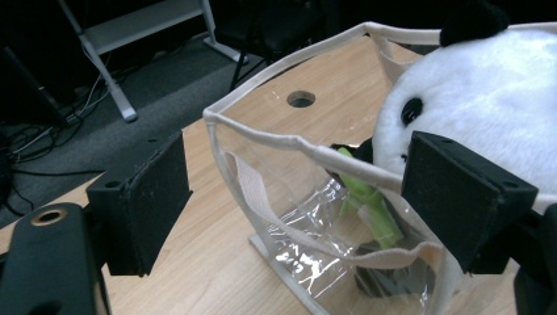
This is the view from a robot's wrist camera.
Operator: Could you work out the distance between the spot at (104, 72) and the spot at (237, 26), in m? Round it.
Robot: I'd say 0.96 m.
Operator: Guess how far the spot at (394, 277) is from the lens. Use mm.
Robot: Maybe 280 mm.
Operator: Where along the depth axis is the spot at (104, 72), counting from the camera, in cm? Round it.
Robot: 169 cm or so.
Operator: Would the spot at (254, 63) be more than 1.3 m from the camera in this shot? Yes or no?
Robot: yes
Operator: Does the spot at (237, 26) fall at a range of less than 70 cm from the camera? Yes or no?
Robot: no
